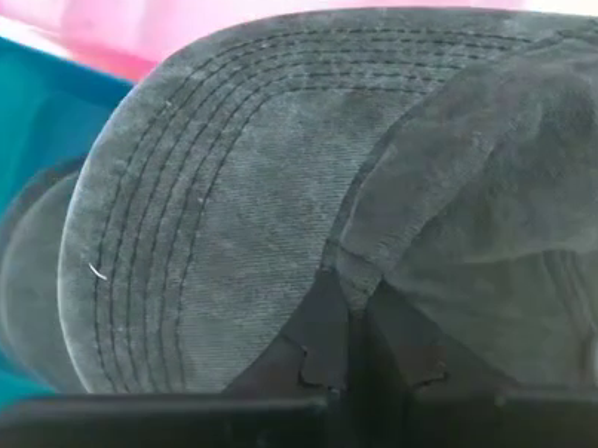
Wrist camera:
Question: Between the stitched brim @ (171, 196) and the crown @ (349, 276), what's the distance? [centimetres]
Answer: 4.9 centimetres

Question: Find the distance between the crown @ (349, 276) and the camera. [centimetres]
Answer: 9.9 centimetres

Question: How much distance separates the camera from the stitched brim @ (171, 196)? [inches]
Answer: 4.6 inches

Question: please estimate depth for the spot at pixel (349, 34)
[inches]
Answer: 4.5 inches

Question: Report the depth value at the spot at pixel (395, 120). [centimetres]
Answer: 11.0 centimetres

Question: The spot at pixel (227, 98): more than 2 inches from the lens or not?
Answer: Yes

